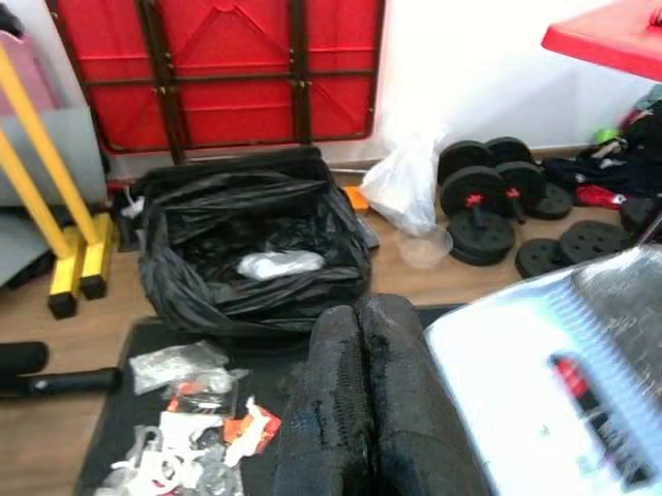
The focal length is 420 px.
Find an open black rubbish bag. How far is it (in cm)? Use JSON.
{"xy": [253, 259], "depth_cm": 103.9}
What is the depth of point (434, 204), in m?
1.436
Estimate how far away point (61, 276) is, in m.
1.154
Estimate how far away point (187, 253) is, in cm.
103.0
